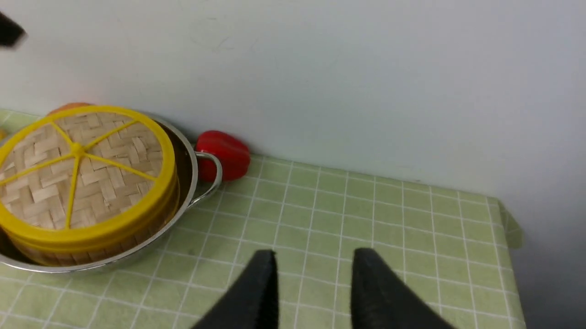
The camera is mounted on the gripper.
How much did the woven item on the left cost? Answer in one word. Unknown
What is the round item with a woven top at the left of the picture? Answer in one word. Steamer
Distance from camera to the point at (82, 165): does it exceed 200 mm? (Y/N) Y.
is the surface at (510, 87) further away than 300 mm from cam
(Y/N) Y.
What's the length of the vector from the point at (82, 165) to the pot at (185, 182)? Roughly is fine. 127 mm.
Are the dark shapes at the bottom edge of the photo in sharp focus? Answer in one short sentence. No, they look blurry.
